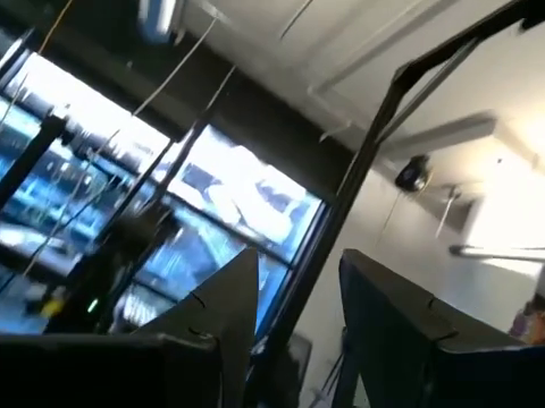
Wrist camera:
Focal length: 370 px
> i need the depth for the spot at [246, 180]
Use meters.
approximately 3.613 m
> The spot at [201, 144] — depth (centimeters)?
approximately 343.5 cm
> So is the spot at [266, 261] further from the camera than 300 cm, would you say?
yes
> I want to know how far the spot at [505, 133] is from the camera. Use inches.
approximately 99.8 in
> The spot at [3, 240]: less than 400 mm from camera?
no
